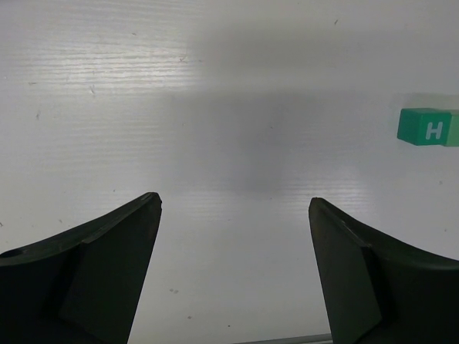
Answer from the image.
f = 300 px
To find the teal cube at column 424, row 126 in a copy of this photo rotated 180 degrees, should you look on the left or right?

Left

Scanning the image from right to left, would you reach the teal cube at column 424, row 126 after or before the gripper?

Before

